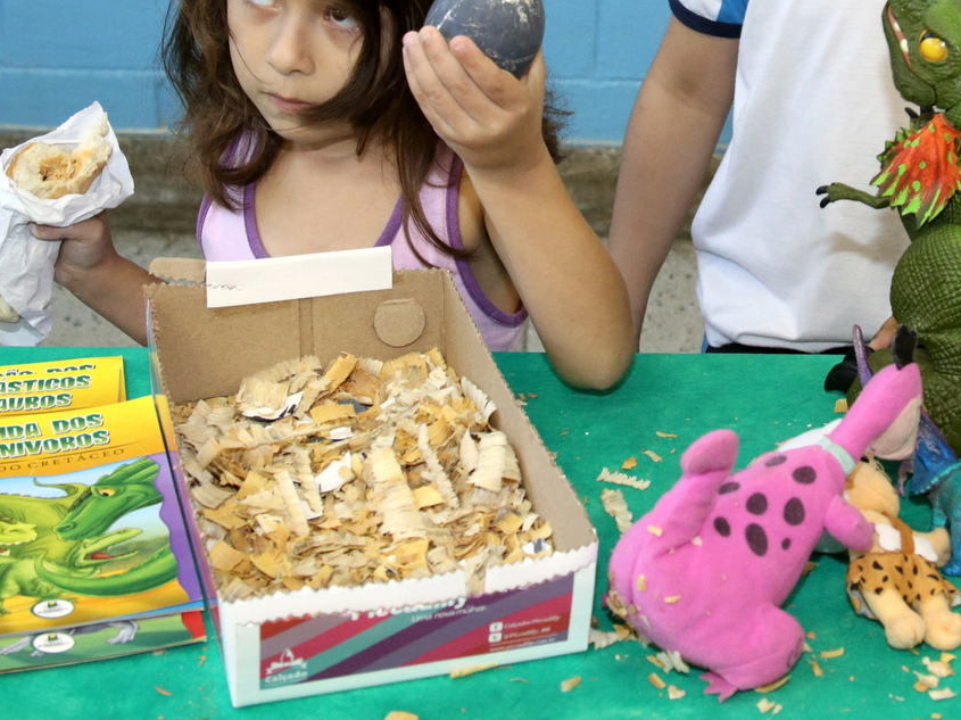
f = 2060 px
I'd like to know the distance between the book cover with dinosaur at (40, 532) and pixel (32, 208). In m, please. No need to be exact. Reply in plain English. The actual distance between the book cover with dinosaur at (40, 532) and pixel (32, 208) is close to 0.39 m.
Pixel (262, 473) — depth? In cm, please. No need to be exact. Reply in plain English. From the lens, pixel (262, 473) is about 158 cm away.
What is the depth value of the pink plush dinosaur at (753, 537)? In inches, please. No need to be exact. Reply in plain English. The distance from the camera to the pink plush dinosaur at (753, 537) is 57 in.
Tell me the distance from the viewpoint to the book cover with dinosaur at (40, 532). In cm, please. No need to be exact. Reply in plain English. The book cover with dinosaur at (40, 532) appears at a camera distance of 148 cm.
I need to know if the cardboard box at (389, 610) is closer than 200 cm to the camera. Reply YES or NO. YES
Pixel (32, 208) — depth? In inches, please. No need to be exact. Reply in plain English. Along the camera's viewing axis, pixel (32, 208) is 70 in out.
